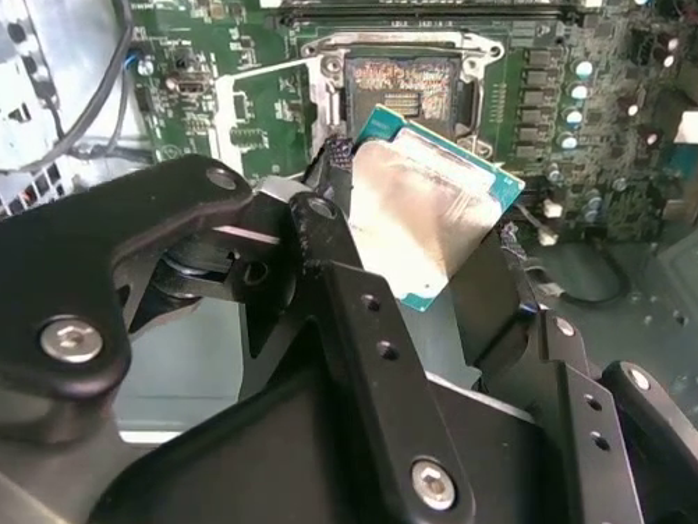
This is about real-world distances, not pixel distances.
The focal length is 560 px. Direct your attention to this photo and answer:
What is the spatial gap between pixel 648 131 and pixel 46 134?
0.971ft

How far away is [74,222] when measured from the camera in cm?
7.7

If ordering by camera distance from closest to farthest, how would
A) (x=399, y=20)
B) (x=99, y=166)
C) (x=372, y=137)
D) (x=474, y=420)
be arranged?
(x=474, y=420) → (x=372, y=137) → (x=399, y=20) → (x=99, y=166)

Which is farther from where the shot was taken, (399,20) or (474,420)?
(399,20)

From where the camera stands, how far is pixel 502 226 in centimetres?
15.1

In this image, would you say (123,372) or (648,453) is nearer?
(123,372)

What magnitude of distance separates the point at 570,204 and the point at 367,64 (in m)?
0.147

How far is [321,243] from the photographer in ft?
0.336

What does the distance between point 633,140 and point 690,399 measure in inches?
5.57

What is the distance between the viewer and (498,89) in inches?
11.20

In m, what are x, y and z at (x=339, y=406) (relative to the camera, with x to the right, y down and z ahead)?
(-0.001, 0.019, 0.073)

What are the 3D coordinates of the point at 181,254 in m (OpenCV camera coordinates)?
(-0.030, -0.001, 0.102)

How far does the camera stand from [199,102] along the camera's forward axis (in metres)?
0.301

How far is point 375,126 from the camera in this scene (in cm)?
13.4

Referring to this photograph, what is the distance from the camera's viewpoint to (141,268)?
86 mm

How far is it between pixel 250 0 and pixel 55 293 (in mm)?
241

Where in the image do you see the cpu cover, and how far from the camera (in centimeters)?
[265,112], 30.2 centimeters

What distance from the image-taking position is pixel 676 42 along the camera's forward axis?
0.833 feet
